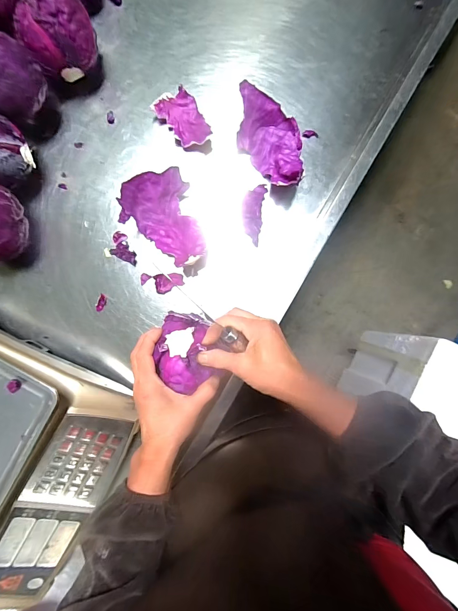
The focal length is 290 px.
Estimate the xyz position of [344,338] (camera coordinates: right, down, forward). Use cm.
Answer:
(49.9, 14.1, 125.0)

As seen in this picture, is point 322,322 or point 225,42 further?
point 322,322

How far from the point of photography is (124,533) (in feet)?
0.920

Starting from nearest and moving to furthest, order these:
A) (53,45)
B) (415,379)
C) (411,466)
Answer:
(411,466), (53,45), (415,379)

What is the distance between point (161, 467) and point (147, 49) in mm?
617

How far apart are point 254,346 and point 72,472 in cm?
31.8

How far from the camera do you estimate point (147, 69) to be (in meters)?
0.470

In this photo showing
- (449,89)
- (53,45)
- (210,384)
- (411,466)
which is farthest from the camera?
(449,89)

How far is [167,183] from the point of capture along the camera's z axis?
42.9 cm

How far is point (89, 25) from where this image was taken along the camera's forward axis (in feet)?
1.339

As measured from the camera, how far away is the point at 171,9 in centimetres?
46.9

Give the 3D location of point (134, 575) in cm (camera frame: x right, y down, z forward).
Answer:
(-8.9, 25.6, 27.5)

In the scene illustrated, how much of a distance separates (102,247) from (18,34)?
29.8 centimetres

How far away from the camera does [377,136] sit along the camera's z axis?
0.436 meters

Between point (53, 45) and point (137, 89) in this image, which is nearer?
point (53, 45)

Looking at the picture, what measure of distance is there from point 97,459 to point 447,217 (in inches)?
60.80

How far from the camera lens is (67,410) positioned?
1.247ft

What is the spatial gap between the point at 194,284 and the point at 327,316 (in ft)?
3.082

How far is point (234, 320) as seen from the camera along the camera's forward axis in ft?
1.097

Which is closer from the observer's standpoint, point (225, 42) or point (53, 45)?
point (53, 45)

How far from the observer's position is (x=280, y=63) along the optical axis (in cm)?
46.7

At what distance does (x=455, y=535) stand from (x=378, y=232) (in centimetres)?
124.7

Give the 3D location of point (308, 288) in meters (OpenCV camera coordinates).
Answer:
(0.348, -0.074, 1.275)
